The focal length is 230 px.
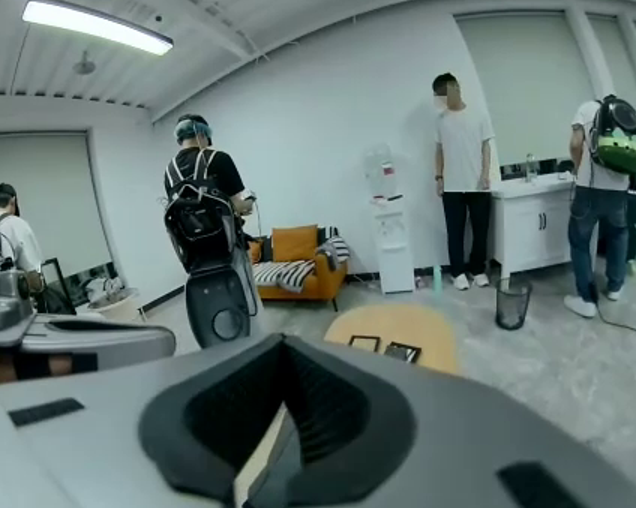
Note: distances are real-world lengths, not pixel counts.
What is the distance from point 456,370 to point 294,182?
2031mm

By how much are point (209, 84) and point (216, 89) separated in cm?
14.9

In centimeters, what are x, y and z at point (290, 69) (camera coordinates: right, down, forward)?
(-24.3, -186.2, 184.9)

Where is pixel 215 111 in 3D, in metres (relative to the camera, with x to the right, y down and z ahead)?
(-1.200, -1.684, 2.202)

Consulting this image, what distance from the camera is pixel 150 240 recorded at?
2.588m

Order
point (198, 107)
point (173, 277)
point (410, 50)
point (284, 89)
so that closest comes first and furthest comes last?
1. point (410, 50)
2. point (284, 89)
3. point (198, 107)
4. point (173, 277)

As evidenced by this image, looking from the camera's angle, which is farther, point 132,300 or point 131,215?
point 131,215

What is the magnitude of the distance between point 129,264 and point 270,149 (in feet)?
7.443

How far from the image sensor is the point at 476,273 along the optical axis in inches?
68.69

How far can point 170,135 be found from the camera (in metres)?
2.478

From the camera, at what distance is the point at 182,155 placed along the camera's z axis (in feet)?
3.103

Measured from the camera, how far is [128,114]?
2048mm

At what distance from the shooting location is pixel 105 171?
192.8cm

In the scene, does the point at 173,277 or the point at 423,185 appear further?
the point at 173,277

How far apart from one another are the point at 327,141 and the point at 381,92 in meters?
0.676

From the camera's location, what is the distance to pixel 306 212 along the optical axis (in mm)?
2253

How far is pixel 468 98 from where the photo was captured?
1.514m

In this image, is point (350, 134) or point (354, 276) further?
point (354, 276)

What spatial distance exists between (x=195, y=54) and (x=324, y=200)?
208.6 centimetres

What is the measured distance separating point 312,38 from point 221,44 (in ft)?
2.997

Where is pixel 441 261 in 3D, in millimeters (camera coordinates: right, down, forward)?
(1146, 85, 2005)

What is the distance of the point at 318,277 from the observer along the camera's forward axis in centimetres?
176.7

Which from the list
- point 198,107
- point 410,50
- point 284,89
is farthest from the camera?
point 198,107
